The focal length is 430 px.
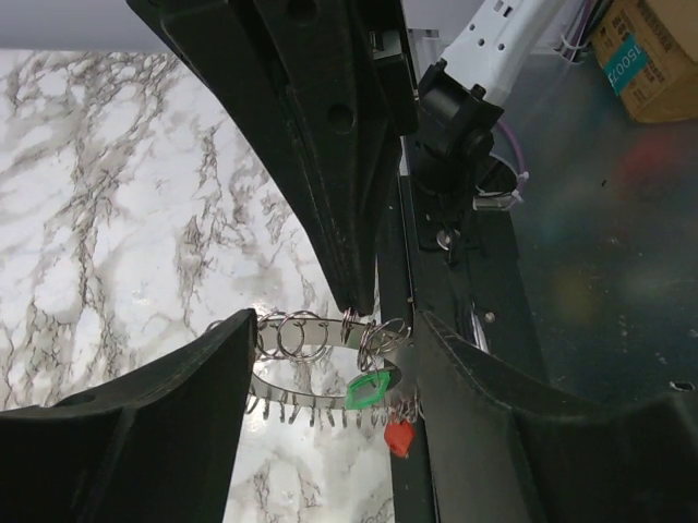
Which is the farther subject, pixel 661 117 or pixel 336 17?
pixel 661 117

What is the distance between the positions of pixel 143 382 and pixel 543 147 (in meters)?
0.601

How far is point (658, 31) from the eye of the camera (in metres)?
0.540

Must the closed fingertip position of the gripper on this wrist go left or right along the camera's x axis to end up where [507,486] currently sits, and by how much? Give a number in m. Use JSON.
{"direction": "right", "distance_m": 0.029}

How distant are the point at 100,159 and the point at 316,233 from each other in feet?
1.602

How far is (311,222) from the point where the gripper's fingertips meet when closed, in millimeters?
36

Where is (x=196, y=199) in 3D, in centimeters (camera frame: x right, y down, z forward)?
(-18.2, -7.9, 50.1)

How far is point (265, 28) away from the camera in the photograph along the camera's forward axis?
0.122 meters

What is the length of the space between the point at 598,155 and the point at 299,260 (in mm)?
427

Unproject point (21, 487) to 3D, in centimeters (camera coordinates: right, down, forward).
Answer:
(-3.7, 2.5, 4.7)

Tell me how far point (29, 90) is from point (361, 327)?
648mm

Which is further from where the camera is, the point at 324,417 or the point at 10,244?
the point at 10,244

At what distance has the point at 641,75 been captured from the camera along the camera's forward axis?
1.883 feet

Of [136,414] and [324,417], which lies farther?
[324,417]

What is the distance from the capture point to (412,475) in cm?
37.1

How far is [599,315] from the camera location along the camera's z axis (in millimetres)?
454

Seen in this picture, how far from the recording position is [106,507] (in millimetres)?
62

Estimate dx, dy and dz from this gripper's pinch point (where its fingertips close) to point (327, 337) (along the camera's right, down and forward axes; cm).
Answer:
(-0.4, 1.1, 3.3)

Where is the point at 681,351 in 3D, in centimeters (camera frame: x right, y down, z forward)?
(34.2, 8.8, 43.9)

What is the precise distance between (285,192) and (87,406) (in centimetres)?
9.8

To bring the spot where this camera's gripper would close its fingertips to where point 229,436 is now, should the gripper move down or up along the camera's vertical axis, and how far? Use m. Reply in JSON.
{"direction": "down", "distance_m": 0.026}

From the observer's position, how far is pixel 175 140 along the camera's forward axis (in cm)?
54.5

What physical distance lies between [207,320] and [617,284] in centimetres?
44.6

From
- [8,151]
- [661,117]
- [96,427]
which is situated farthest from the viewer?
[661,117]

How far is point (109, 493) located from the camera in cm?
6.1

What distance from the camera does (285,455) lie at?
1.222ft

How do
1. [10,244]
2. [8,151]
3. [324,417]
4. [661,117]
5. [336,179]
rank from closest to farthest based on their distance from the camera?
[336,179] → [324,417] → [10,244] → [8,151] → [661,117]
